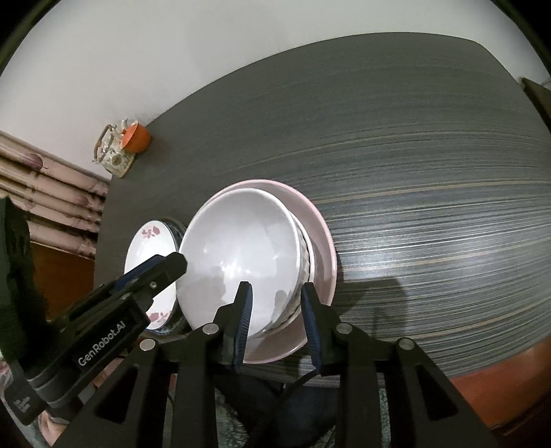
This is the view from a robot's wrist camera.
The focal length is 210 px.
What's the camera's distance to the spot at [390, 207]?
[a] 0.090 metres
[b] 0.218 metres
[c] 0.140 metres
b
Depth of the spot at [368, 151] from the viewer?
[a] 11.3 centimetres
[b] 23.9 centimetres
b
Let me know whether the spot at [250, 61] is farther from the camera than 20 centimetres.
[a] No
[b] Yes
b
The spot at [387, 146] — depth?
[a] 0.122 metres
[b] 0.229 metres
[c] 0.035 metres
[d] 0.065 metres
b
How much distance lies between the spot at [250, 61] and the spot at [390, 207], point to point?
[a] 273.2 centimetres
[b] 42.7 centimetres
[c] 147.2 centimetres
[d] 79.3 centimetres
b
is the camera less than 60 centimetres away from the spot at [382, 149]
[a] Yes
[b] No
a
